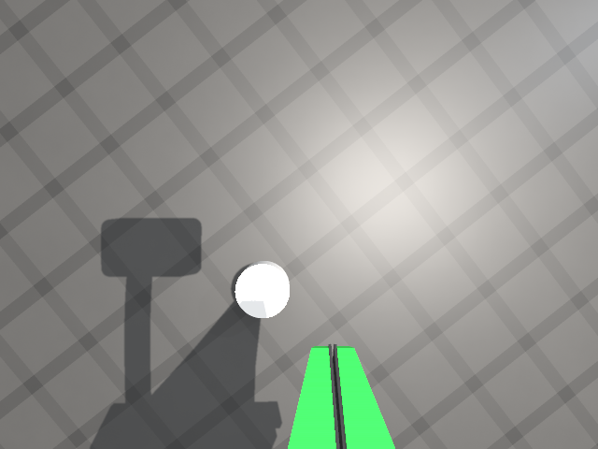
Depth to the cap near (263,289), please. 24.7 cm
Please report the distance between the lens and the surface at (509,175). 26.8 cm
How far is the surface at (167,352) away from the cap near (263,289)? 8.4 cm
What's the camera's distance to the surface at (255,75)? 26.1 cm
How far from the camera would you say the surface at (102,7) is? 25.6 cm
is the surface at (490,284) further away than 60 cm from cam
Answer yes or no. no
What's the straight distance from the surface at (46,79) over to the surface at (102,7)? 6.1 cm
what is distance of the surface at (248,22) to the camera 25.9 cm
